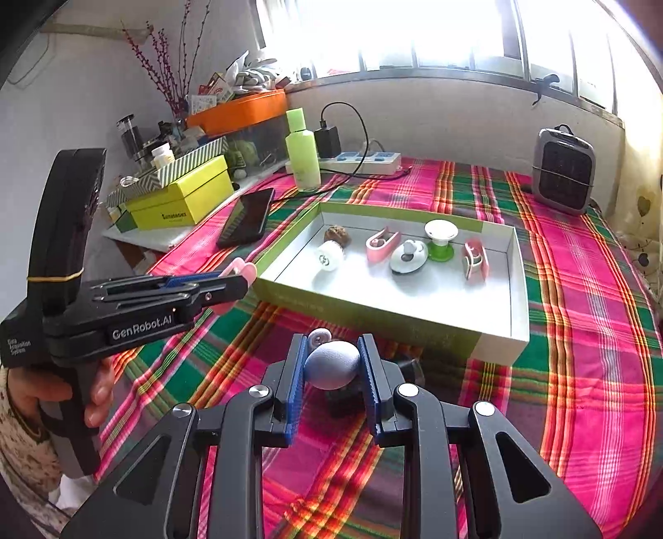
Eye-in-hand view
the small grey-and-white roller toy at (x=331, y=365) or the spot at pixel (x=388, y=330) nearer camera ... small grey-and-white roller toy at (x=331, y=365)
sensor-to-box at (x=373, y=314) distance (mm) ... 181
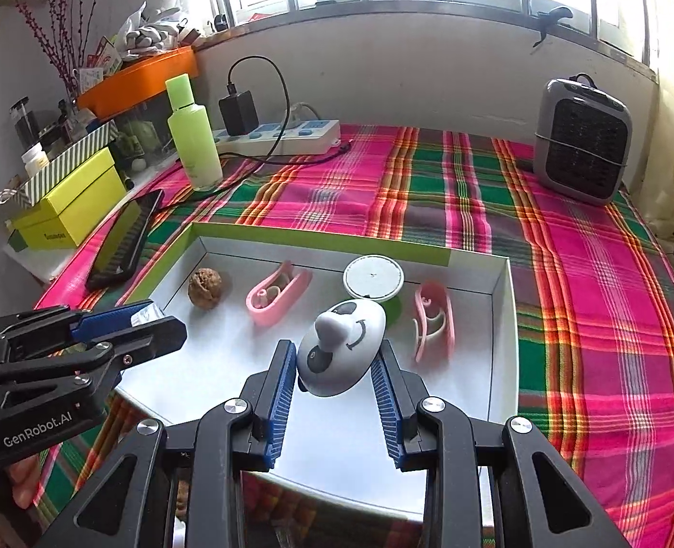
the spot at pixel (x=373, y=210) or the panda-faced white knob at (x=340, y=346) nearer camera ... panda-faced white knob at (x=340, y=346)
sensor-to-spot at pixel (x=276, y=451) distance (mm) ... 71
